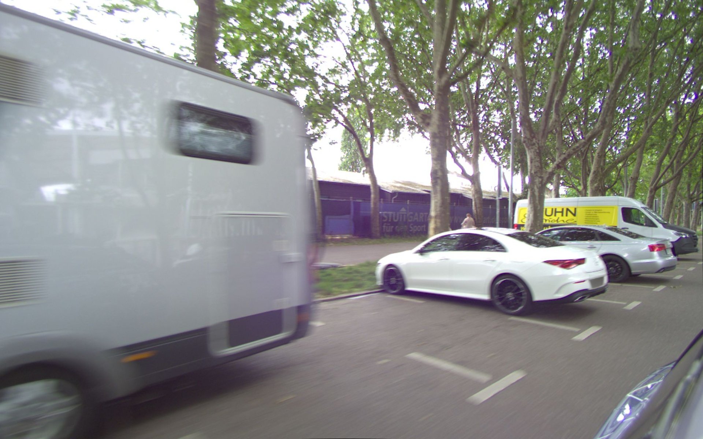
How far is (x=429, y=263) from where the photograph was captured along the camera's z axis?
7.37 m

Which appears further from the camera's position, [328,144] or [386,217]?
[386,217]

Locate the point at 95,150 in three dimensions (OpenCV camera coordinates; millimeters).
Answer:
(-1696, -419, 2452)

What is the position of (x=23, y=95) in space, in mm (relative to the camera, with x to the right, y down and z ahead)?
(-1933, -689, 2173)

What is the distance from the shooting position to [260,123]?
3.45 meters

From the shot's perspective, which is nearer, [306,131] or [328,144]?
[306,131]

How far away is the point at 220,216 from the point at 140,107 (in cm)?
99

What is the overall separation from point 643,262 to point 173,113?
10.5 metres

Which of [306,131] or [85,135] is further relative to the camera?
[306,131]

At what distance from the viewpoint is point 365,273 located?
984 centimetres

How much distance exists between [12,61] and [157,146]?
2.92 feet

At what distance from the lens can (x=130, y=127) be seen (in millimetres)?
2646

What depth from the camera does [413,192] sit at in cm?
2833

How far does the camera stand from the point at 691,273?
33.0 ft

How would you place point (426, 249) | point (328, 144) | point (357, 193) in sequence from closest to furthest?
point (426, 249)
point (328, 144)
point (357, 193)

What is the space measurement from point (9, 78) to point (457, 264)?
6.43 metres

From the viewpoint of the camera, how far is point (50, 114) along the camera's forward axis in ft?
7.40

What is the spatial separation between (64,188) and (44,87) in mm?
604

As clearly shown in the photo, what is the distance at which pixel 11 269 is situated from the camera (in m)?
2.11

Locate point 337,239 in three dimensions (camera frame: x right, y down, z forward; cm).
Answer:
(-46, 114, 1779)

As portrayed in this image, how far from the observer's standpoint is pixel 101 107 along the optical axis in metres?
2.49

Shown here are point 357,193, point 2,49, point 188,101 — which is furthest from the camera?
point 357,193

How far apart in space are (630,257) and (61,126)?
36.2ft
